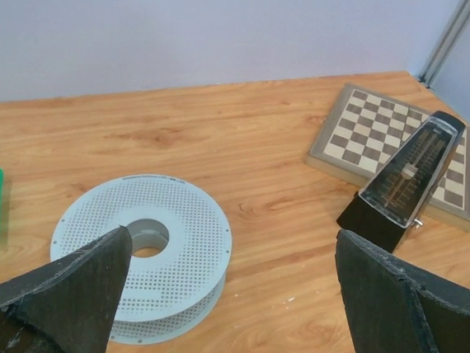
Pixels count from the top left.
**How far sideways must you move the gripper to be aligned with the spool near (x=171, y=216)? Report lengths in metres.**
left by 0.076 metres

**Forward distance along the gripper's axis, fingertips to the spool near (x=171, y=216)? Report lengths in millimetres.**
169 millimetres

